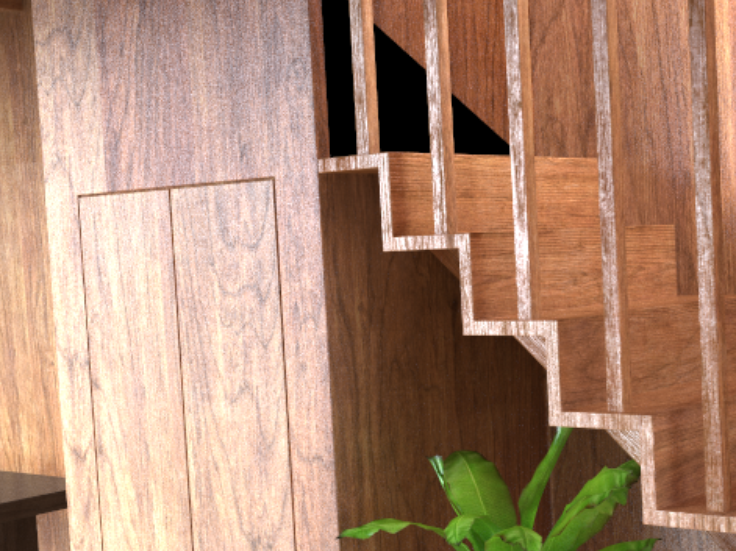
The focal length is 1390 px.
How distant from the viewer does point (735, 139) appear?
3.27m

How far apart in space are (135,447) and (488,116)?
1276 mm

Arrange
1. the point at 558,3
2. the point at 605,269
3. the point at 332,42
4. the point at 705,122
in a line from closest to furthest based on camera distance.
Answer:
1. the point at 705,122
2. the point at 605,269
3. the point at 558,3
4. the point at 332,42

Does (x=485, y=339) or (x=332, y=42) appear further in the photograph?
(x=332, y=42)

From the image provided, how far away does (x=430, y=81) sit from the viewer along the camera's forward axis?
2.87 meters

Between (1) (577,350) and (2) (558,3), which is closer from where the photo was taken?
(1) (577,350)

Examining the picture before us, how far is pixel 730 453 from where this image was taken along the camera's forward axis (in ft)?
8.98

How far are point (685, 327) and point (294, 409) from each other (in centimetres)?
89

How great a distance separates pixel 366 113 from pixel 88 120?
0.90 m

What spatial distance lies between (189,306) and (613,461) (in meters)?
1.15

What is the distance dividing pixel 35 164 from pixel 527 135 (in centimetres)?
283

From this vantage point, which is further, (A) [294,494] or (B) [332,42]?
(B) [332,42]

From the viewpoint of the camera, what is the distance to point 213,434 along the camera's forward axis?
3.32 metres

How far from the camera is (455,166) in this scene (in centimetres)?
307

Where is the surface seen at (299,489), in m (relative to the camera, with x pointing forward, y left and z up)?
(3.14, 0.15, -0.48)

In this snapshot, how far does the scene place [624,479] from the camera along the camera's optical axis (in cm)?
274

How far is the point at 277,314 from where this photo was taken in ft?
10.3

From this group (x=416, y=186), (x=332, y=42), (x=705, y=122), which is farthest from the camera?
(x=332, y=42)

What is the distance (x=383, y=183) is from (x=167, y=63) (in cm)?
73

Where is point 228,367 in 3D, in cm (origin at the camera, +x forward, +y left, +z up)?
(327, 32, -22)

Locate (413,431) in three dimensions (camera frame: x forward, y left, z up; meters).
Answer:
(3.26, -0.11, -0.37)

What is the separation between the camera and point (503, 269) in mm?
2859

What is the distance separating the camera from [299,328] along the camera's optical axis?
3.11 m
